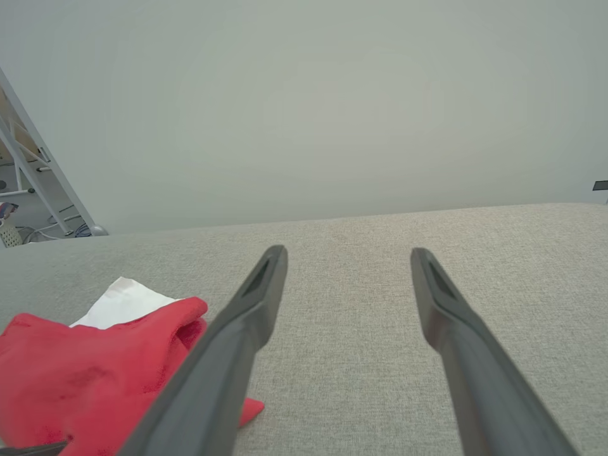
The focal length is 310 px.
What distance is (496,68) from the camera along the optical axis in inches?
17.87

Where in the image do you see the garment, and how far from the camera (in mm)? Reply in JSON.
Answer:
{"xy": [79, 374], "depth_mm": 224}

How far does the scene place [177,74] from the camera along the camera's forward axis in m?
0.564

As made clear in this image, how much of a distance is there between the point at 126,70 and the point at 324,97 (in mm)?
360

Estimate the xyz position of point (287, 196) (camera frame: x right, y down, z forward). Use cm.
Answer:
(-3.3, -6.6, 66.4)

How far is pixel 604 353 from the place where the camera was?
199mm

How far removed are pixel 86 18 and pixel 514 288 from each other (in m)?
0.743

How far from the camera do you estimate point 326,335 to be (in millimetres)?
257

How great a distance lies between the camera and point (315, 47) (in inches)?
19.31

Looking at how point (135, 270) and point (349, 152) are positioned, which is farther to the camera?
point (349, 152)

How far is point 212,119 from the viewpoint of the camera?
1.969ft

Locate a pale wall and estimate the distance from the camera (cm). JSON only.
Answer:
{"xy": [338, 95], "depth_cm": 52.6}

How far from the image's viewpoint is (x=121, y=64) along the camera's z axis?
575 millimetres

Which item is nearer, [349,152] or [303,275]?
[303,275]

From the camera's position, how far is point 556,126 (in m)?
0.483

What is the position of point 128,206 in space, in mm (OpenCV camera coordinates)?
(-415, -52, 778)

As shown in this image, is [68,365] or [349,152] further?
[349,152]

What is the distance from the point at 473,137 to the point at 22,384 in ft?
2.081

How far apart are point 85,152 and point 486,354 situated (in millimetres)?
850
